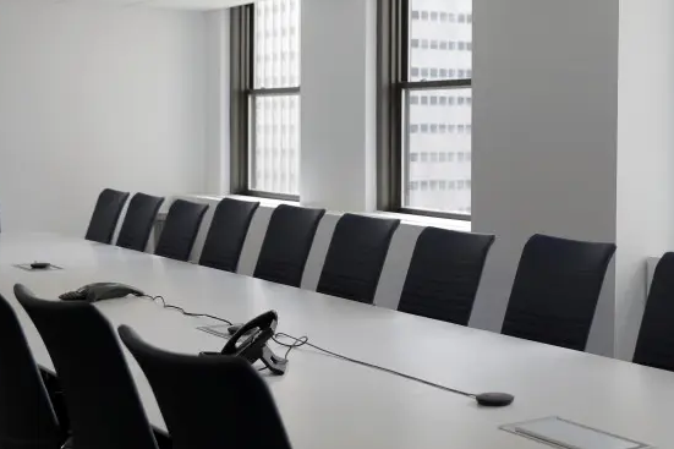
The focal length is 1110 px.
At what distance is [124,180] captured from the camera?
37.2ft

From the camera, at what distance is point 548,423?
2952mm

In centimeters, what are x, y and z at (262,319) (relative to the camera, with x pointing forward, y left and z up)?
(364, 23, -30)

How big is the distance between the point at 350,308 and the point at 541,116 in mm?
2159

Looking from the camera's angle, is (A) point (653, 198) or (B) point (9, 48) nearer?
(A) point (653, 198)

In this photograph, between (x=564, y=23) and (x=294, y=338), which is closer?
(x=294, y=338)

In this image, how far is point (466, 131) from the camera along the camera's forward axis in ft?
27.8

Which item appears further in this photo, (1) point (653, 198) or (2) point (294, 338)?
(1) point (653, 198)

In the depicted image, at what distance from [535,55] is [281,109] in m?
4.72

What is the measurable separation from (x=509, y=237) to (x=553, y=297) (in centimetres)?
230

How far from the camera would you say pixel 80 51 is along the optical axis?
11.0 meters

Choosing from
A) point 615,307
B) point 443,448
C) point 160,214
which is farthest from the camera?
point 160,214

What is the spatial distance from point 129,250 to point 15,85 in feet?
12.4

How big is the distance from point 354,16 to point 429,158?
1.39 meters

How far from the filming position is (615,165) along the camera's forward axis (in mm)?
5938

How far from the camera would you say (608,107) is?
235 inches

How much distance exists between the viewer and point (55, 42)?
10852mm

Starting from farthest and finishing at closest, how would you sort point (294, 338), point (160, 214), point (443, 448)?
point (160, 214), point (294, 338), point (443, 448)

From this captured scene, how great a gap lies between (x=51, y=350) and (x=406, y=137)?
6.23m

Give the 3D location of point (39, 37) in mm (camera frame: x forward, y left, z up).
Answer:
(10778, 2781, 1774)

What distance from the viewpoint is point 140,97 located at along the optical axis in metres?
11.4

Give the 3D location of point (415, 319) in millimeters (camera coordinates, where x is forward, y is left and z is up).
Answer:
(4638, -329, -395)

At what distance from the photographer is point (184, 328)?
14.6ft
